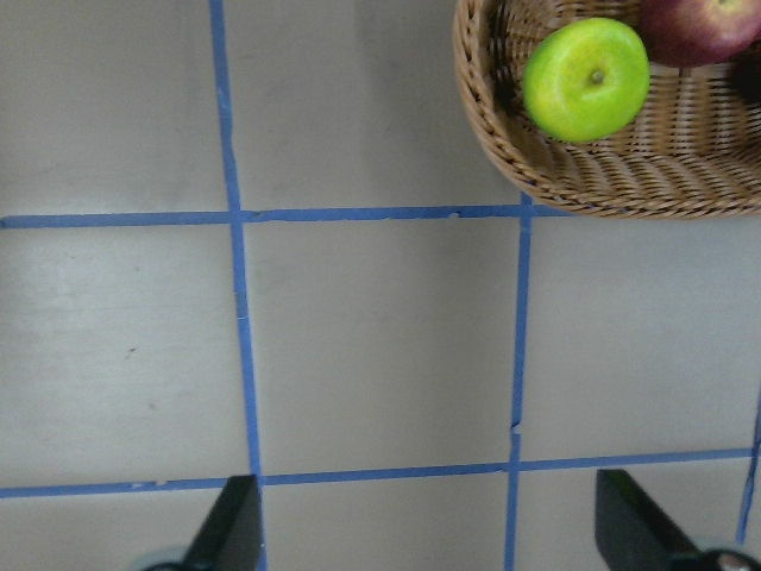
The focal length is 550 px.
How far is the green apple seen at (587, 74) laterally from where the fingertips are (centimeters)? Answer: Right: 12 cm
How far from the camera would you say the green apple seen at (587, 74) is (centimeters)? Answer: 35 cm
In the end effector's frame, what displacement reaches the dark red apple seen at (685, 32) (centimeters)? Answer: Right: 19 cm, then up: 20 cm, then forward: 23 cm
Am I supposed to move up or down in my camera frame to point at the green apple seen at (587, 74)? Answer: Up
